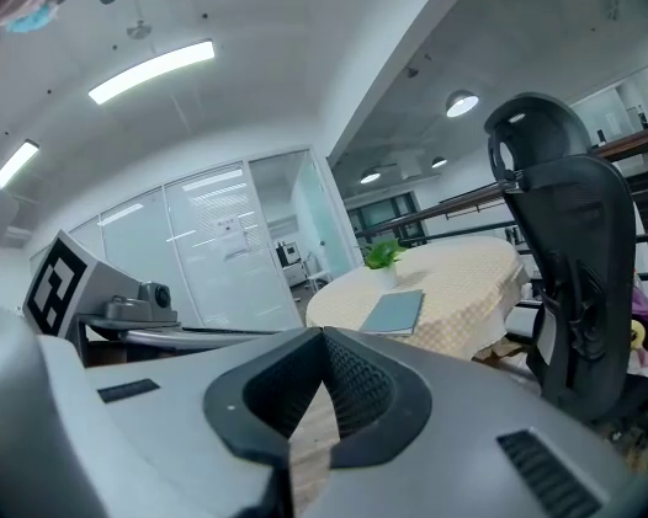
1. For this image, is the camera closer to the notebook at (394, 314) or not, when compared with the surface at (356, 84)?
Yes.
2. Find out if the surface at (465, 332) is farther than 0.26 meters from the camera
Yes.
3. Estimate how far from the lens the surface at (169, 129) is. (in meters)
1.70 meters.
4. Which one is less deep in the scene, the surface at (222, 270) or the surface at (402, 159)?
The surface at (222, 270).
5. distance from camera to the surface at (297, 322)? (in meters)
2.28 meters.
